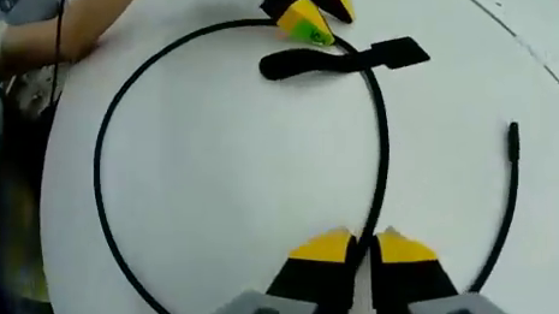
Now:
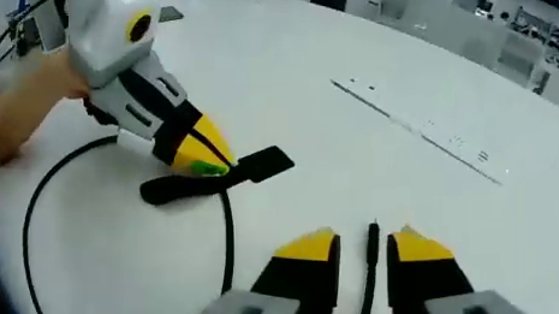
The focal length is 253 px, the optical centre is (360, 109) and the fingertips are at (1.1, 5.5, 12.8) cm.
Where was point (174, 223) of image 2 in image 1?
[298, 99]
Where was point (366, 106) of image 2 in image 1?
[493, 20]
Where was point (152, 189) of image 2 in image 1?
[271, 63]
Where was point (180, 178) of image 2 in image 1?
[307, 51]
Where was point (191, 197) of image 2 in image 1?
[319, 75]
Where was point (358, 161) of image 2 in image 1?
[491, 70]
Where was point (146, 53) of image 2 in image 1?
out of view
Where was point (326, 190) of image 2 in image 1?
[463, 89]
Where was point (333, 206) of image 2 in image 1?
[470, 106]
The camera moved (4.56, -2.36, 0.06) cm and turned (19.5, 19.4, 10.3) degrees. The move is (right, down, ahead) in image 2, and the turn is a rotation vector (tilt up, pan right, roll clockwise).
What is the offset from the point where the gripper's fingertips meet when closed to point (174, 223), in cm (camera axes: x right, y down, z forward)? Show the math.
Match in image 1: (298, 99)
Lens distortion: too large to triangulate
Depth: about 13.5 cm
Right of the camera: about -13.6 cm
Down from the camera: about 8.3 cm
From the fingertips = (right, down, depth) - fingertips = (-13.6, 8.3, 13.5) - (1.1, 5.5, 12.8) = (-14.7, 2.8, 0.7) cm
Is that point where the fingertips would close? no
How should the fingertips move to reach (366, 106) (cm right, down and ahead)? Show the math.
Match in image 1: (493, 20)
Lens distortion: too large to triangulate
Depth: about 35.9 cm
Right of the camera = (x - centre x) * depth / focal length = (366 - 360) * 35.9 / 253 = 0.9 cm
Down from the camera = (y - centre y) * depth / focal length = (106 - 109) * 35.9 / 253 = -0.4 cm
From the fingertips = (right, down, depth) - fingertips = (0.9, -0.4, 35.9) - (1.1, 5.5, 12.8) = (-0.2, -5.9, 23.1) cm
Is that point where the fingertips would close? no
